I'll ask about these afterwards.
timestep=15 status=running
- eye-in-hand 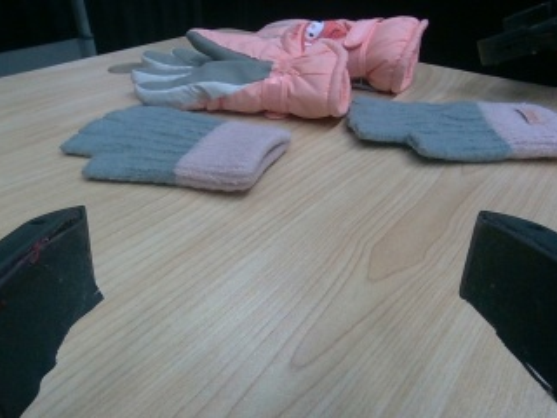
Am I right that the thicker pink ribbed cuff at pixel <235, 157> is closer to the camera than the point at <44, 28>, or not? Yep
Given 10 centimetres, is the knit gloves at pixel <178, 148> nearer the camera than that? Nope
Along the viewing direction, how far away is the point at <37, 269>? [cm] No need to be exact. Its depth is about 6 centimetres.
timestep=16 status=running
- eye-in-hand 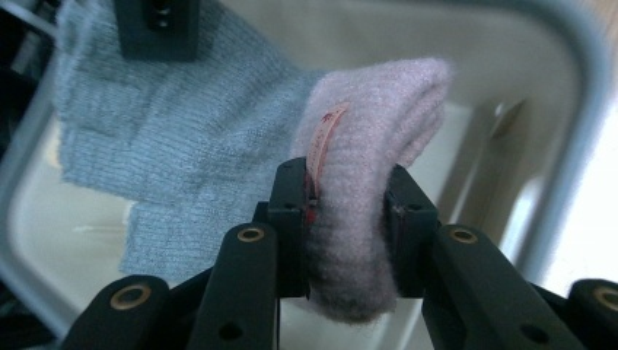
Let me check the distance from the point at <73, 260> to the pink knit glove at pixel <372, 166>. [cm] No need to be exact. About 21 centimetres apart.
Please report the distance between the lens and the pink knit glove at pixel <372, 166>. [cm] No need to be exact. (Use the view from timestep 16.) The depth is 9 centimetres.
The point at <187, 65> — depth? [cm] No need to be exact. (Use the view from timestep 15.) Estimated at 36 centimetres.
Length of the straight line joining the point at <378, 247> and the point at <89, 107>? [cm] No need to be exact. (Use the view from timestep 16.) Straight line: 11 centimetres.
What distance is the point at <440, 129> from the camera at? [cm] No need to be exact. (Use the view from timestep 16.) About 18 centimetres from the camera.
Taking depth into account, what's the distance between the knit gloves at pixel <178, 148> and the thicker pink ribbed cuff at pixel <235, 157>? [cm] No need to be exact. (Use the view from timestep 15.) Close to 4 centimetres.
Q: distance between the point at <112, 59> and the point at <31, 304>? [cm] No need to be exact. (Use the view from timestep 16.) It's about 13 centimetres.
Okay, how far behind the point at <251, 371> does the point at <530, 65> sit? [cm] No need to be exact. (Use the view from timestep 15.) 33 centimetres.
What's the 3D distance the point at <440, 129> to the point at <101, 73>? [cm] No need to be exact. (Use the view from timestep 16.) The distance is about 17 centimetres.
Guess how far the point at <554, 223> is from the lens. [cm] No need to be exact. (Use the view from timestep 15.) It's roughly 22 centimetres from the lens.
